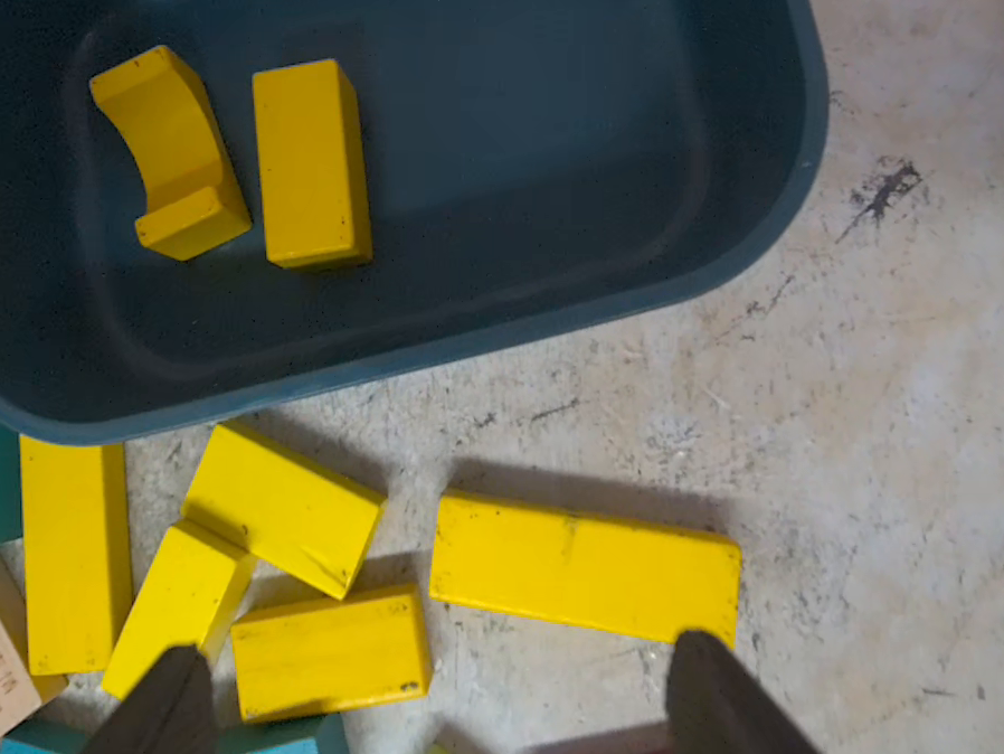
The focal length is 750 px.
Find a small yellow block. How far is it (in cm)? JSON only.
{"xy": [540, 563], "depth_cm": 22.8}
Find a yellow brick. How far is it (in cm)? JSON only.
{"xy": [294, 512], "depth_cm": 23.9}
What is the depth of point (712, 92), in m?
0.241
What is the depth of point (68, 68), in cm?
27.5
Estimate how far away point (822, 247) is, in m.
0.244
